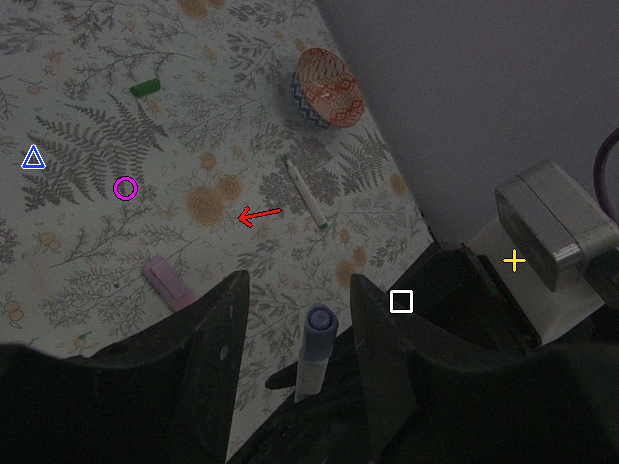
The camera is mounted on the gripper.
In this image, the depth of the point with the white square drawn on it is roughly 19.8 centimeters.
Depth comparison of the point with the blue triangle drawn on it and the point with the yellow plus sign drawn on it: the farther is the point with the blue triangle drawn on it.
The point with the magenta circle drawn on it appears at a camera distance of 37.3 centimeters.
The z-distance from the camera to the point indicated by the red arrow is 44.7 centimeters.
